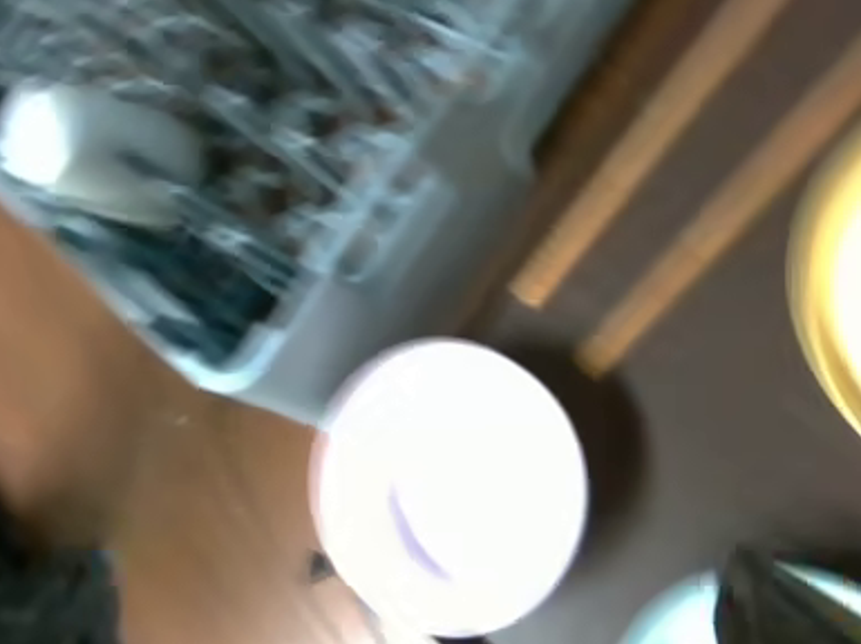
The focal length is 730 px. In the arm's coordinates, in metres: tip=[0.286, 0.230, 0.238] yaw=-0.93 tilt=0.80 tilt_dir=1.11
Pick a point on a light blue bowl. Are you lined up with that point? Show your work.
Light blue bowl: at (669, 636)
Going straight down, the gripper lands at: (650, 560)
Gap right in the picture ≈ 0.006 m
Gap up in the picture ≈ -0.028 m
Picture right, in the arm's axes = (cos(yaw), sin(yaw)) = (cos(-0.93), sin(-0.93)) = (0.598, -0.802)
Picture up, in the arm's axes = (-sin(yaw), cos(yaw)) = (0.802, 0.598)
Move = gap right * picture right + gap up * picture up = 0.006 * (0.598, -0.802) + (-0.028) * (0.802, 0.598) = (-0.019, -0.022) m
Target = tip + move = (0.286, 0.230) + (-0.019, -0.022) = (0.267, 0.208) m
Length of the move = sqrt((-0.019)^2 + (-0.022)^2) = 0.029 m
Lined up (within 0.02 m)? 0.029 >= 0.02, so no
